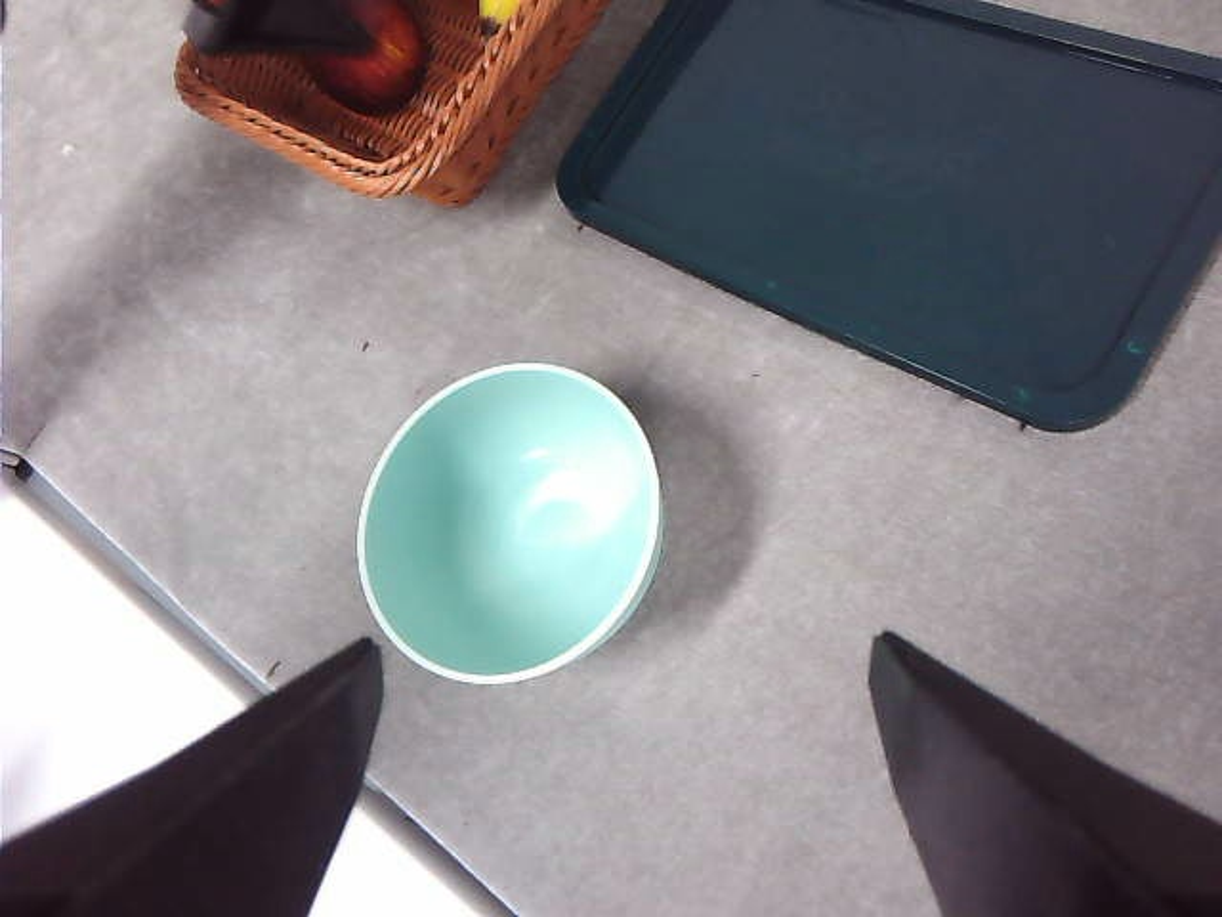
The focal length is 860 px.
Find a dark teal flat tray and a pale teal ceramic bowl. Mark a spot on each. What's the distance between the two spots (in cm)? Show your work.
Dark teal flat tray: pixel (915, 193), depth: about 36.0 cm
Pale teal ceramic bowl: pixel (512, 520), depth: about 36.4 cm
Difference across the image: about 21.7 cm
Depth difference = 36.4 - 36.0 = 0.4 cm
Distance = sqrt(difference across the image^2 + depth difference^2) = sqrt(21.7^2 + 0.4^2) = 21.7 cm
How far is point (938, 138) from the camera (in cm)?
36.5
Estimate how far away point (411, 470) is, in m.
0.337
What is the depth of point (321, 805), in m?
0.102
